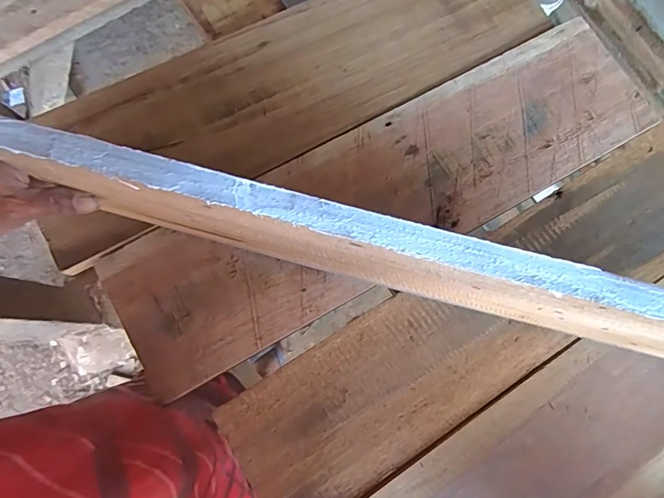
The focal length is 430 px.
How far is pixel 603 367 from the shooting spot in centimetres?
43.4

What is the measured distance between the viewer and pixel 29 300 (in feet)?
3.578

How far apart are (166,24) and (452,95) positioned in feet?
4.804

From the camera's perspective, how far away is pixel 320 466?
0.440 meters

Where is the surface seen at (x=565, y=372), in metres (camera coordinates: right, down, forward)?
(0.252, 0.133, 0.435)

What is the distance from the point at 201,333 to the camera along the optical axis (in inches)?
19.03

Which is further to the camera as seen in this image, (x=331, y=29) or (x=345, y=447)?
(x=331, y=29)

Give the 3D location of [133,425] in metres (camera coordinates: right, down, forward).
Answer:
(-0.160, 0.145, 0.383)

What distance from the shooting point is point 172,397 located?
1.553 feet

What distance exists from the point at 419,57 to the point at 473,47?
2.83 inches

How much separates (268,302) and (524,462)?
0.316 meters

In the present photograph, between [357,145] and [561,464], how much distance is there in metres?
0.414

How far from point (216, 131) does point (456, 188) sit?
0.292 m

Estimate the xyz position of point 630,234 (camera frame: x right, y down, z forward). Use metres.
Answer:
(0.353, -0.018, 0.465)

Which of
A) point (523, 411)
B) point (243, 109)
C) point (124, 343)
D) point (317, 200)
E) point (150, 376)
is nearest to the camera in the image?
point (317, 200)

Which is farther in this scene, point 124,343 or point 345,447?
point 124,343

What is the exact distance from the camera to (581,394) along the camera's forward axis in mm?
430

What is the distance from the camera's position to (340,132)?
521 millimetres

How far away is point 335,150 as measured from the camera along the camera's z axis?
51.8 centimetres

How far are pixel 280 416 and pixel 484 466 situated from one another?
0.704ft

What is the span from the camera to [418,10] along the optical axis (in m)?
0.556

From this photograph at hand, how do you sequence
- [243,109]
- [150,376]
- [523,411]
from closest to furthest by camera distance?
1. [523,411]
2. [150,376]
3. [243,109]

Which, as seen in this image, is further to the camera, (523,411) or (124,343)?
(124,343)
